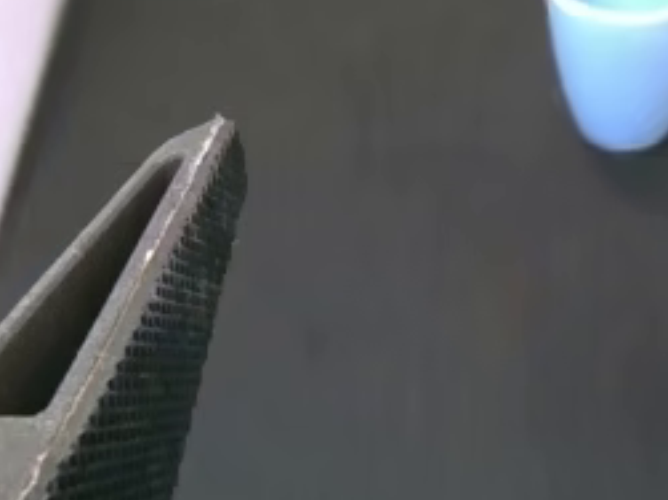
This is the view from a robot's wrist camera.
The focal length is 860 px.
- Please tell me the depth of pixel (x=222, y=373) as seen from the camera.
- 0.412 m, roughly.
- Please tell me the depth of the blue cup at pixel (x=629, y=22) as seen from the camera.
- 0.338 m, roughly.
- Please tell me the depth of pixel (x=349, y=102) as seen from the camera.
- 0.496 m, roughly.
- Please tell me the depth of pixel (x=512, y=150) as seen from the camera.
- 0.444 m, roughly.
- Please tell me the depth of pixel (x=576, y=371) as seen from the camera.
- 0.366 m, roughly.
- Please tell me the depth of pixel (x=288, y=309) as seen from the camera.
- 0.423 m, roughly.
